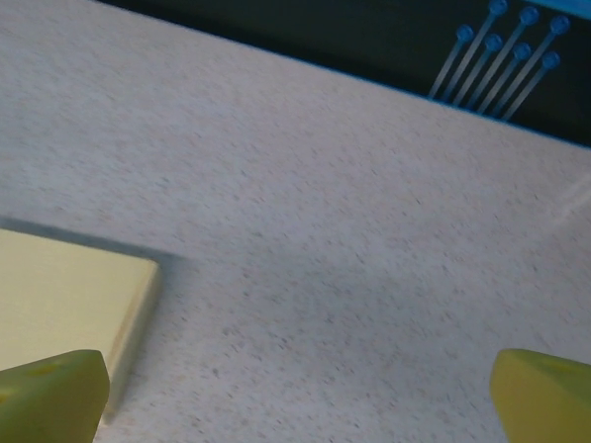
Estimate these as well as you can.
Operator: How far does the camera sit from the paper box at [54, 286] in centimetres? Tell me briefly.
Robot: Depth: 26.6 centimeters.
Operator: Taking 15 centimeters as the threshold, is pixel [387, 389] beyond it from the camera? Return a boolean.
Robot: True
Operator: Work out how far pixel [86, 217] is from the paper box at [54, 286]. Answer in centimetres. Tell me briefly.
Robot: They're about 9.7 centimeters apart.
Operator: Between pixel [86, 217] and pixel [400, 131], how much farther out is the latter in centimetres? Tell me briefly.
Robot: I'd say 14.1 centimeters.
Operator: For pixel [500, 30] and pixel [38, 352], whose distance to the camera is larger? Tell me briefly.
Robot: Pixel [500, 30], it's more distant.
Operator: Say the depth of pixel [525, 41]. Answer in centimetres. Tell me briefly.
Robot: Roughly 46.9 centimeters from the viewpoint.
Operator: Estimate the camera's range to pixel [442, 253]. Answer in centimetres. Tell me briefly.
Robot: I'd estimate 39.2 centimeters.
